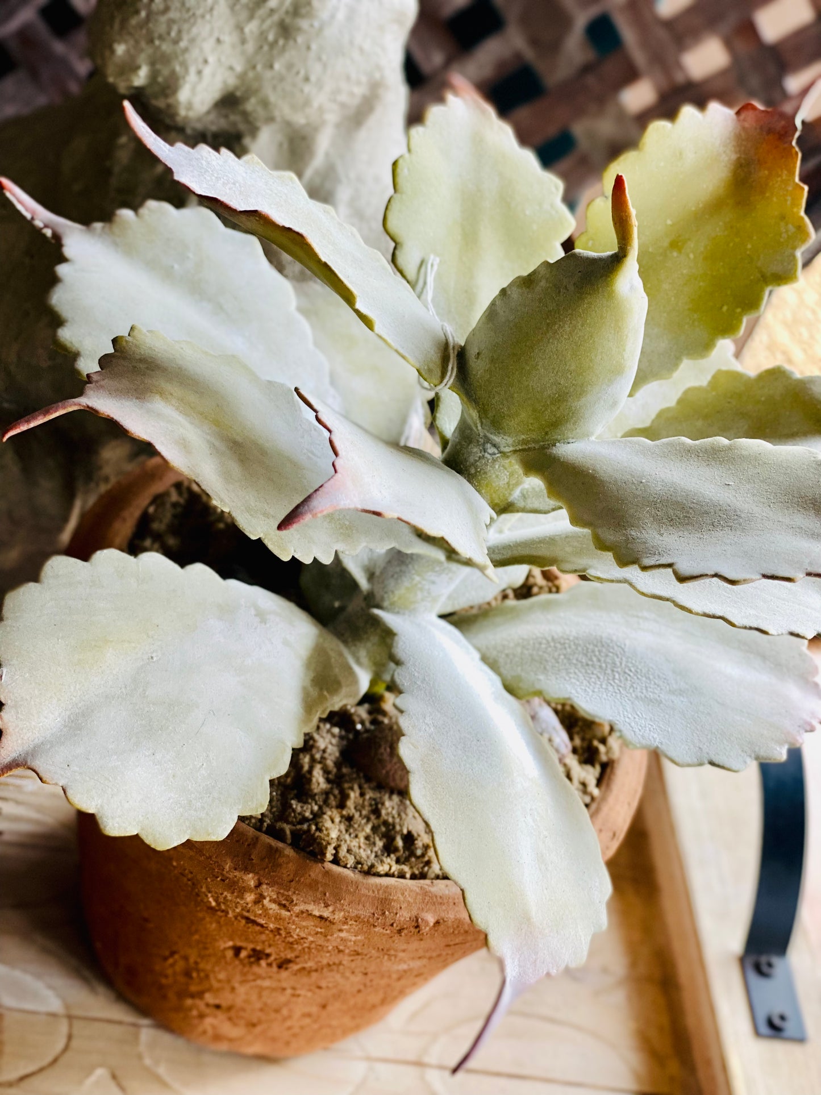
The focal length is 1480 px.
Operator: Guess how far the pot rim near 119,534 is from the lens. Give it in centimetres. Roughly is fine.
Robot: 36 centimetres
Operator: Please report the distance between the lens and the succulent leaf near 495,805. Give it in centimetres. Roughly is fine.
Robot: 29 centimetres
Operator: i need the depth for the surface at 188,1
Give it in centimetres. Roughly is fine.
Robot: 38 centimetres
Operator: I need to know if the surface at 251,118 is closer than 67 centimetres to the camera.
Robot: yes
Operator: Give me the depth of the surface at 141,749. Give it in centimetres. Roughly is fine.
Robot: 28 centimetres
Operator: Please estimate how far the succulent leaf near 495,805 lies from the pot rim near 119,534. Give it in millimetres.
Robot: 124 millimetres
